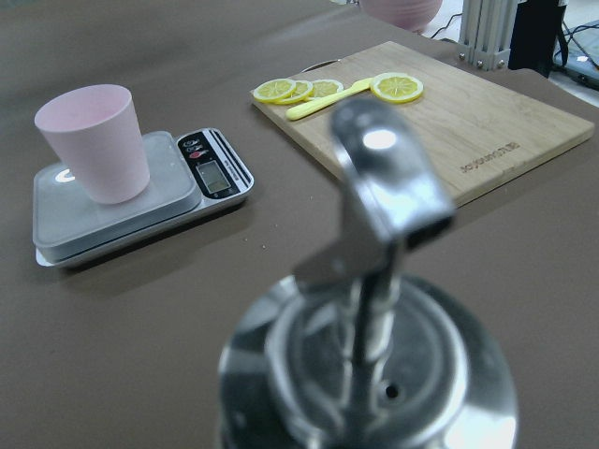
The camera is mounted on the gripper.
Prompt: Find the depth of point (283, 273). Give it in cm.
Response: 35.6

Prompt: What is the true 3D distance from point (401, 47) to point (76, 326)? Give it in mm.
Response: 550

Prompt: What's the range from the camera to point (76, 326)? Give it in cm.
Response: 34.1

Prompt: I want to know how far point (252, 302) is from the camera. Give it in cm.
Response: 33.7

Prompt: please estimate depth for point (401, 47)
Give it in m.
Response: 0.630

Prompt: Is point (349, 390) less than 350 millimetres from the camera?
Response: Yes.

